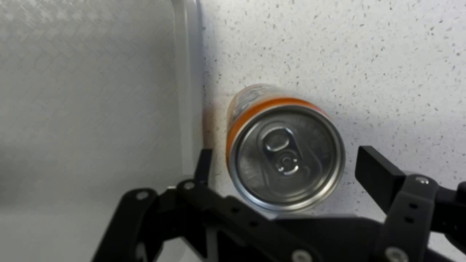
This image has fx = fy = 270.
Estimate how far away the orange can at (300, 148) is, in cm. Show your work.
Real size ~ 5.5 cm
Edge pixels: (226, 146), (344, 150)
Apparent size = sqrt((344 - 226)**2 + (150 - 146)**2) = 118 px
Distance from the camera = focal length * real size / apparent size = 270 * 5.5 / 118 = 12.6 cm
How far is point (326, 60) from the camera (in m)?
0.21
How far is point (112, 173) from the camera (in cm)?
22.8
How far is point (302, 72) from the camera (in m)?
0.21
